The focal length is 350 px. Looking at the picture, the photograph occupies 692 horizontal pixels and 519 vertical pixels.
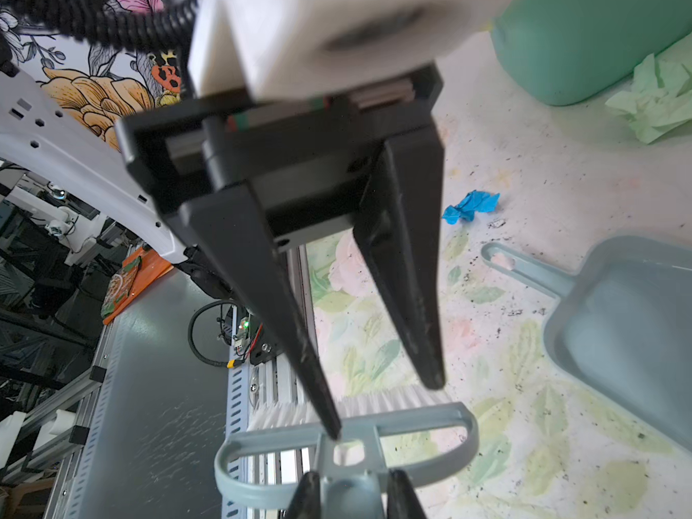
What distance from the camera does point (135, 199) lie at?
356 millimetres

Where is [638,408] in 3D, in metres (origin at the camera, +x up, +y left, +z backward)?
(-0.096, -0.202, -0.224)

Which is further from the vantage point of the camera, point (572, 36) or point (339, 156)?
point (572, 36)

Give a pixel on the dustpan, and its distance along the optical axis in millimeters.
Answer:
(671, 335), 235 millimeters

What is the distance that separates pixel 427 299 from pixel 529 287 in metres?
0.245

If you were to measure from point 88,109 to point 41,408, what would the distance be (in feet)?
2.013

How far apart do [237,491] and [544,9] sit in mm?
414

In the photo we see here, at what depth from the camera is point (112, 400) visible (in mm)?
646

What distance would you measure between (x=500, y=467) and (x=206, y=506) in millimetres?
343

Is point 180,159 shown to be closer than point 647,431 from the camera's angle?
Yes

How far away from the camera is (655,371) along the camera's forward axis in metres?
0.230

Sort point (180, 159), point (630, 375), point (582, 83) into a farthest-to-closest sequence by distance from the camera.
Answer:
1. point (582, 83)
2. point (630, 375)
3. point (180, 159)

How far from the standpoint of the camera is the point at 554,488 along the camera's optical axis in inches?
8.90

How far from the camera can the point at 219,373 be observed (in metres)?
0.501

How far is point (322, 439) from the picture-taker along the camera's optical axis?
10.9cm

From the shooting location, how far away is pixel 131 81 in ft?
1.949

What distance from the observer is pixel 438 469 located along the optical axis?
10.5 cm

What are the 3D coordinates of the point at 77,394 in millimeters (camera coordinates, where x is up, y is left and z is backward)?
(-263, 555, -706)
